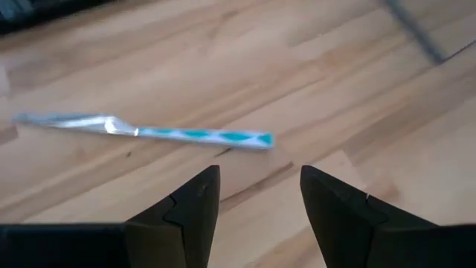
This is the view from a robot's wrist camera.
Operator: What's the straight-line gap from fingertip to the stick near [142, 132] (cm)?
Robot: The fingertips are 14.3 cm from the stick near [142, 132].
